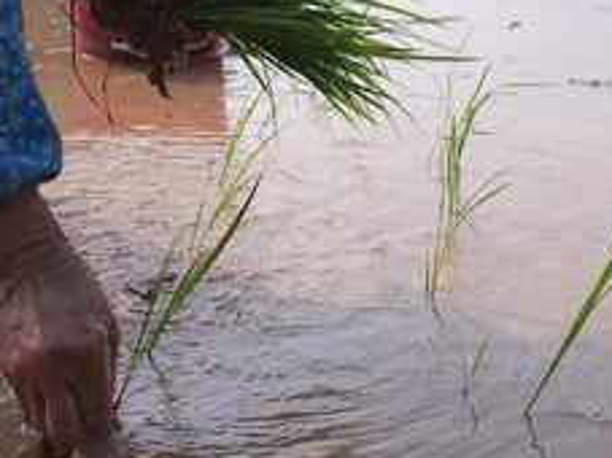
Operator: If I drew a straight line from the green rice seedling seen at x=200, y=243 to the rice seedling bundle seen at x=295, y=25, how long would it be? Round it.
Robot: 0.2 meters
Operator: So how far away from us is the green rice seedling seen at x=200, y=243 in this picture?
A: 0.4 meters B: 1.4 meters C: 2.5 meters D: 0.7 meters
Robot: B
